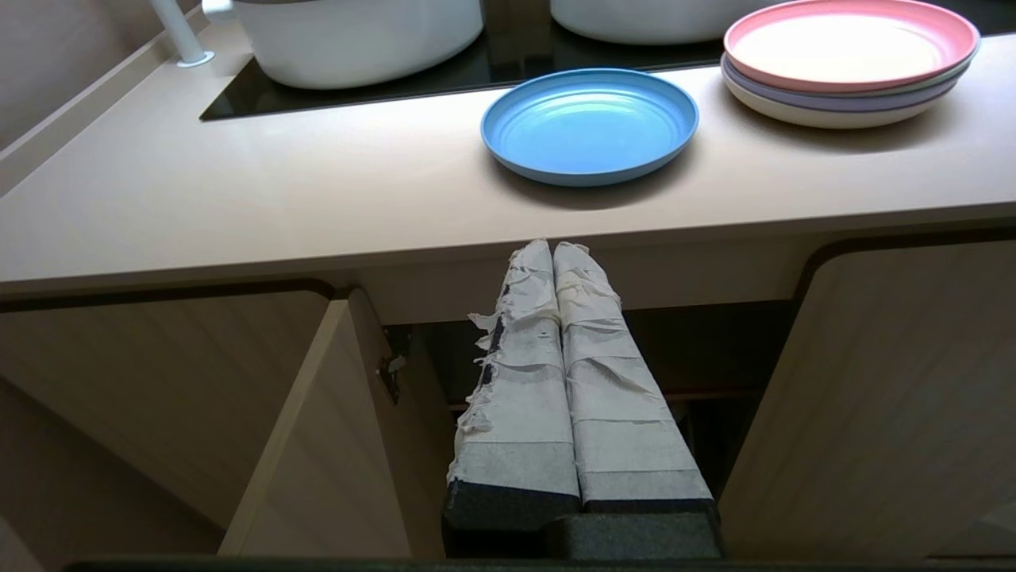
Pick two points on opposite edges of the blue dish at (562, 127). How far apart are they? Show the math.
True span: about 19.5 cm
Edge pixels: (481, 127), (695, 127)
Span in the image = 695 - 481 = 214 px
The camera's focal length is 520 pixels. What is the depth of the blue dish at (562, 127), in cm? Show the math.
Depth = focal length * true span / span in the image = 520 * 19.5 / 214 = 47.4 cm
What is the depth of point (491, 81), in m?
0.61
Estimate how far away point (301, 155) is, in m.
0.54
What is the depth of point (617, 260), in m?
0.42
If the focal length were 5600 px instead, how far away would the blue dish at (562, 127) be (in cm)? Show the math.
Depth = focal length * true span / span in the image = 5600 * 19.5 / 214 = 510.3 cm
